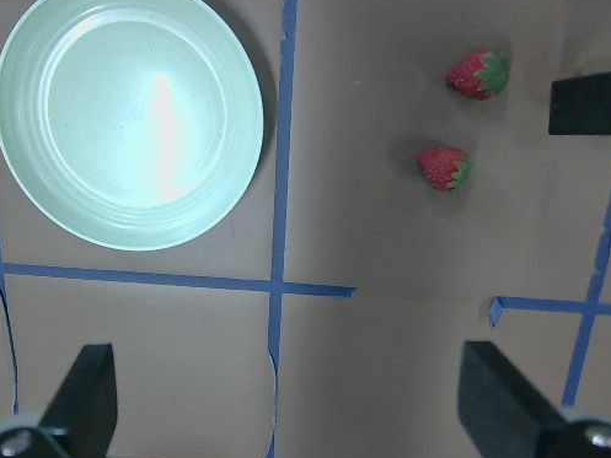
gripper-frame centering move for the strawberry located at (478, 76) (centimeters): right: 13, up: 8
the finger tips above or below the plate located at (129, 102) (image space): below
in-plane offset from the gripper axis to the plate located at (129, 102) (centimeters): left: 10, up: 7
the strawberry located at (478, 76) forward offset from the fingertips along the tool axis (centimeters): 23
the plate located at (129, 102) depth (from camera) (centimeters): 42
